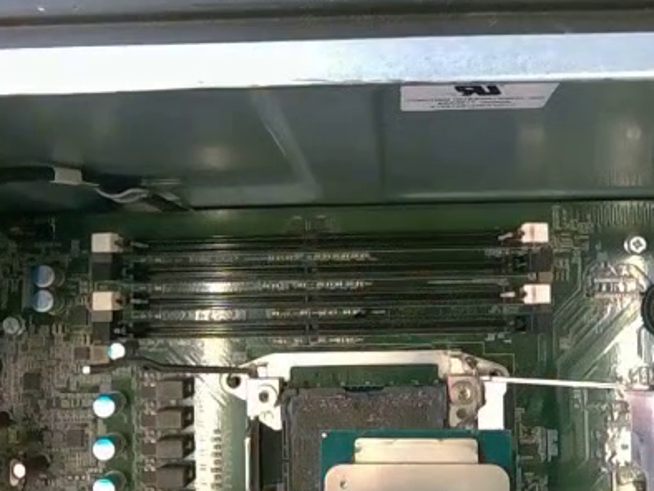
Prompt: How much distance separates the camera from the point at (357, 105)? (Unit: m) Answer in a sentence.
Response: The distance from the camera to the point at (357, 105) is 0.136 m.

Prompt: How much distance separates the camera from the point at (168, 340)? (Unit: m) Answer in a sentence.
Response: The distance from the camera to the point at (168, 340) is 0.243 m.

Prompt: How much distance separates the camera from the point at (319, 15)? (Unit: m) Answer in a sentence.
Response: The distance from the camera to the point at (319, 15) is 0.095 m.

Prompt: How much distance separates the camera from the point at (568, 228)? (Unit: m) Answer in a sentence.
Response: The distance from the camera to the point at (568, 228) is 0.234 m.

Prompt: How much distance separates the camera from the point at (58, 350)? (Unit: m) Answer in a sentence.
Response: The distance from the camera to the point at (58, 350) is 0.247 m.

Prompt: How much distance separates the camera from the point at (78, 430)? (Unit: m) Answer in a sentence.
Response: The distance from the camera to the point at (78, 430) is 0.242 m.

Prompt: distance camera the point at (503, 170)
(Unit: m) Answer in a sentence.
Response: The depth of the point at (503, 170) is 0.196 m.

Prompt: Tell me how far it is between the point at (78, 430) and the point at (357, 105). (Unit: m) Answer in a sentence.
Response: A straight line from the point at (78, 430) to the point at (357, 105) would be 0.173 m long.

